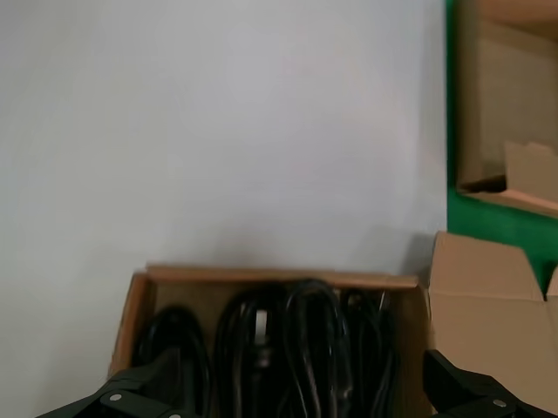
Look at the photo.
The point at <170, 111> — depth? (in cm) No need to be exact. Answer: 26 cm
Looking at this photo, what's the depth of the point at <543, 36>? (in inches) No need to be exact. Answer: 16 in
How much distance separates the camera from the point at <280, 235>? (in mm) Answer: 259 mm
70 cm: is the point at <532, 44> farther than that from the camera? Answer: No
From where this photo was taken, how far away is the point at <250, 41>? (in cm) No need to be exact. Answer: 30 cm
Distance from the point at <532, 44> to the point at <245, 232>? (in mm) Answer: 428 mm
